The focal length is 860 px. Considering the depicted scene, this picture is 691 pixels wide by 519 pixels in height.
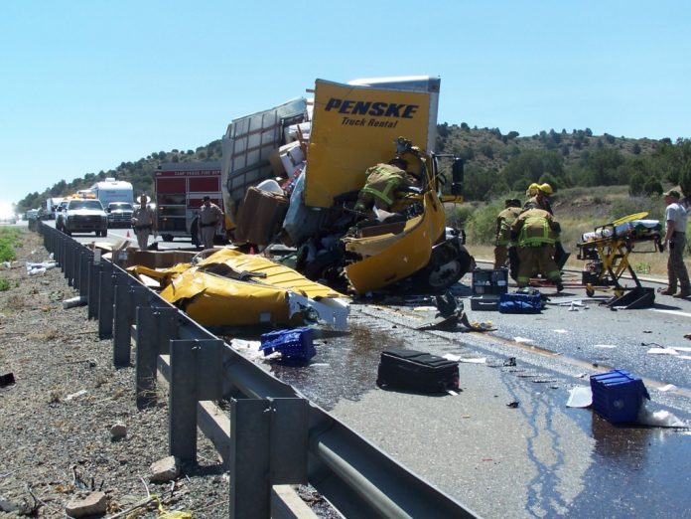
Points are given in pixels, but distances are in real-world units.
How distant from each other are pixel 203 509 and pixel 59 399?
10.3ft

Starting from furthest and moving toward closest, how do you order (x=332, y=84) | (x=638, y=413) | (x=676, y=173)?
1. (x=676, y=173)
2. (x=332, y=84)
3. (x=638, y=413)

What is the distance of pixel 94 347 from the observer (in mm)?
8898

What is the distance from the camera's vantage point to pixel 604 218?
1569 inches

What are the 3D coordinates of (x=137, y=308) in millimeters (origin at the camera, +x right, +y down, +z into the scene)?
(-1487, 351, 6129)

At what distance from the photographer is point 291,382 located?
688cm

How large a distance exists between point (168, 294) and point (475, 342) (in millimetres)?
3318

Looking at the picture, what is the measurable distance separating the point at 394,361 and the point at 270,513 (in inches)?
135

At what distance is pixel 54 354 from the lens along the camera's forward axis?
8.88 m

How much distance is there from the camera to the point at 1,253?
2955cm

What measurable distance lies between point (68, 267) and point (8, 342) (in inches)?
222

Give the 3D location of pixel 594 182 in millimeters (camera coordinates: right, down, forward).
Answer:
(18671, -5776, 64375)

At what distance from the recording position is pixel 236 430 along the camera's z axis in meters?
3.22

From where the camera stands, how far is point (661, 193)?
45219mm

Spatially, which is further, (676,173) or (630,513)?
(676,173)

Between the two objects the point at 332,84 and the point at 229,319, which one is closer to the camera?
the point at 229,319

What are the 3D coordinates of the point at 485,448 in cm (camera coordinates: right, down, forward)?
(82, 110, 501)

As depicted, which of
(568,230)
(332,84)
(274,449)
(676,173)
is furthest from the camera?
(676,173)

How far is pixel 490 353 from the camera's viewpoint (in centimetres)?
817

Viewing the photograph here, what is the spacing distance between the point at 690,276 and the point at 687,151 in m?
38.2

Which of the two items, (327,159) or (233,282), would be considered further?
(327,159)

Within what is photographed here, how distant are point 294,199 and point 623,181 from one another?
52851 mm

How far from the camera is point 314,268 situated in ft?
44.6
